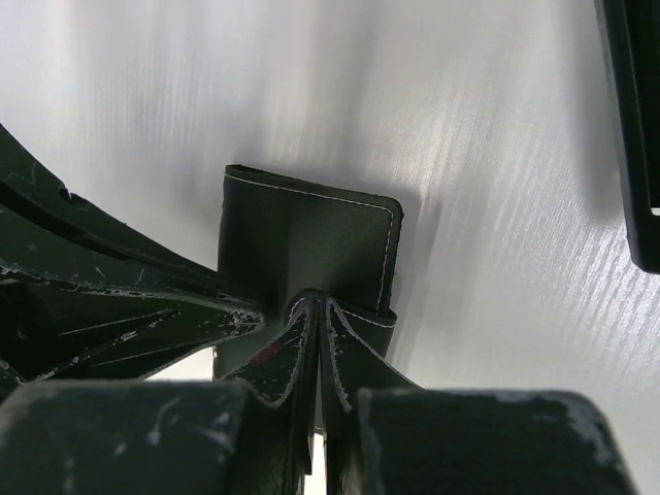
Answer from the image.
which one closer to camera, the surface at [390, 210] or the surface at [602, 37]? The surface at [602, 37]
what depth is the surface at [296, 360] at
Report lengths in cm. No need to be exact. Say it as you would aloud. Nine centimetres
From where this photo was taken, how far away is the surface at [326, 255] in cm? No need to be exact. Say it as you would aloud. Sixteen centimetres
